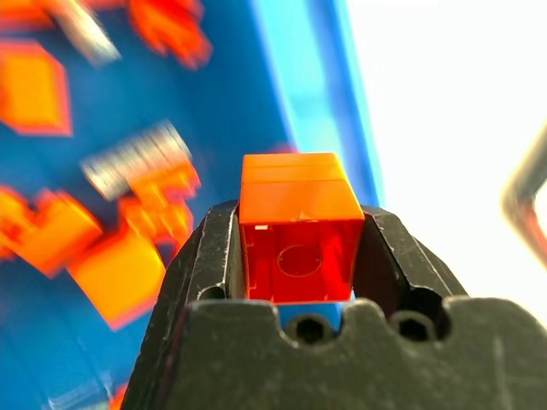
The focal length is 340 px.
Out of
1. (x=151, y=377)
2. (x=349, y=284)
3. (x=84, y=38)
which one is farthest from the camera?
(x=84, y=38)

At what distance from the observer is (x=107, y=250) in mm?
146

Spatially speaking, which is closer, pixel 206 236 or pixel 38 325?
pixel 206 236

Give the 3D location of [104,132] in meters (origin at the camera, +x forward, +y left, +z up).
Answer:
(0.151, 0.074, 0.032)

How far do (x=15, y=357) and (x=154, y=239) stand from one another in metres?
0.089

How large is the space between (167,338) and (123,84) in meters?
0.127

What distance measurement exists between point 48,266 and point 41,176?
0.039 metres

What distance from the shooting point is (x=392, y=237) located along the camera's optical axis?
0.075 metres

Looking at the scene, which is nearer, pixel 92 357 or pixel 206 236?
pixel 206 236

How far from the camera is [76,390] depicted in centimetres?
17.3

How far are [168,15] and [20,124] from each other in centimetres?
7.7

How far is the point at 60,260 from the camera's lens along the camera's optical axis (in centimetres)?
14.7

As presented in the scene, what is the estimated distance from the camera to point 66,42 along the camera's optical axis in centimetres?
13.9

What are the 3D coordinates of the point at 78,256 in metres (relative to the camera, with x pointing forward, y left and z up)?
(0.146, 0.083, -0.023)

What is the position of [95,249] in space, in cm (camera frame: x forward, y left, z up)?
(14.7, 7.6, -2.0)

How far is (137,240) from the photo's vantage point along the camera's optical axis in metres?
0.149

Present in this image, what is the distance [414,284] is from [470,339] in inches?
0.51

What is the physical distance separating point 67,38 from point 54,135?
41 mm

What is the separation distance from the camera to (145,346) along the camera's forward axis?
0.064 meters

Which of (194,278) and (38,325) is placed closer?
(194,278)

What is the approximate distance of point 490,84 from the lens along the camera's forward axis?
22.5 cm

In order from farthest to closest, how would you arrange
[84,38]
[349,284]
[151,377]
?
1. [84,38]
2. [349,284]
3. [151,377]

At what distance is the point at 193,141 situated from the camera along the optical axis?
162mm
